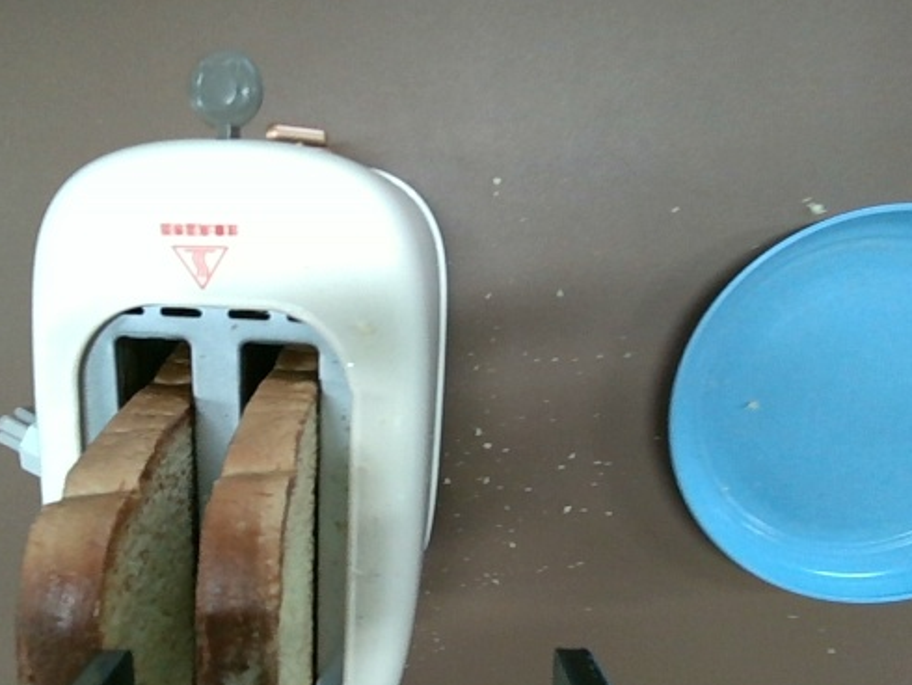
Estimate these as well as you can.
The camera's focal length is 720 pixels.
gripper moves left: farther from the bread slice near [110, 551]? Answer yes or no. No.
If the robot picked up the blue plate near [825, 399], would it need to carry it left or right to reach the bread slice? Left.
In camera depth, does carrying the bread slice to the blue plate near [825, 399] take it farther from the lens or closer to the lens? Farther.
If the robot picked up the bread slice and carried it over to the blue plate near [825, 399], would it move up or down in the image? Up.
